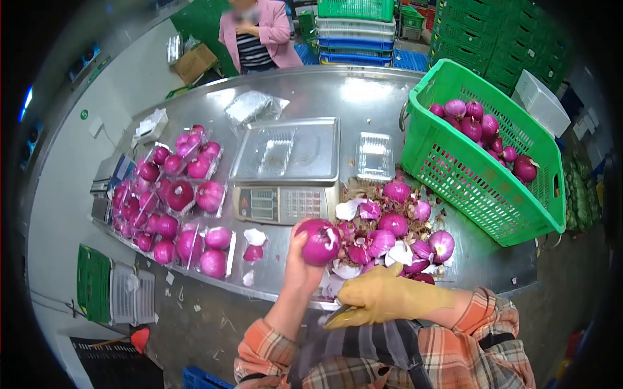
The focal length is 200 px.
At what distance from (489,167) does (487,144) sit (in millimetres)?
377

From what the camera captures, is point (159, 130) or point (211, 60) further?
point (211, 60)

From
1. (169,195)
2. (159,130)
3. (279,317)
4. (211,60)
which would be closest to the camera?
(279,317)

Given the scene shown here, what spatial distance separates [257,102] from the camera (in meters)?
0.698

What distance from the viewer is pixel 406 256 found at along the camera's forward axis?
1.412ft

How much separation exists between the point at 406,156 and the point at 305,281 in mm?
473

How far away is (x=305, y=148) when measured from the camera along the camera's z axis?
591 millimetres

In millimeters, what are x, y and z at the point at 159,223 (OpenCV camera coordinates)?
(-526, 85, 514)

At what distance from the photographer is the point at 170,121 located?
43.63 inches

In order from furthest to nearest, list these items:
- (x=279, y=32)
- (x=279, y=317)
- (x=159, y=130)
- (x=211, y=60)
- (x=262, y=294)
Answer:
(x=211, y=60)
(x=159, y=130)
(x=279, y=32)
(x=262, y=294)
(x=279, y=317)

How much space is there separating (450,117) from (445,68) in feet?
0.616

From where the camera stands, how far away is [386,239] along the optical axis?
450mm

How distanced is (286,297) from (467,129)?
0.717 metres

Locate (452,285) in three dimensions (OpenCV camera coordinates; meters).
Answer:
(0.408, 0.262, 0.450)

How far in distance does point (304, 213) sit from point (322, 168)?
13.8 centimetres

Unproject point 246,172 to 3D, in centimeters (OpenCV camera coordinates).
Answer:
(-21.2, -7.7, 58.4)

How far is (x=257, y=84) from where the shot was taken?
40.54 inches

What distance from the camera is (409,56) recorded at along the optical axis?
6.560 ft

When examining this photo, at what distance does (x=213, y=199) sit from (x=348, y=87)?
2.641ft

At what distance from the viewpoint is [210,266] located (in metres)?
0.494

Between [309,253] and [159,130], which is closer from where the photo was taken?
[309,253]

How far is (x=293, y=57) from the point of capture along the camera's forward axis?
979 millimetres

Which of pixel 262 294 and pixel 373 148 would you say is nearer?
pixel 262 294
